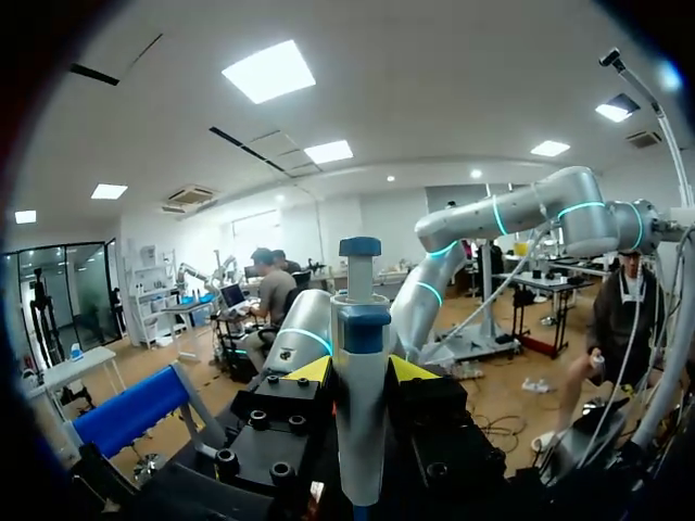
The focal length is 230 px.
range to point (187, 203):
341 cm
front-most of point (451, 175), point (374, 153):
point (374, 153)
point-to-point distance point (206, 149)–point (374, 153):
241 cm
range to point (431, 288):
48 cm
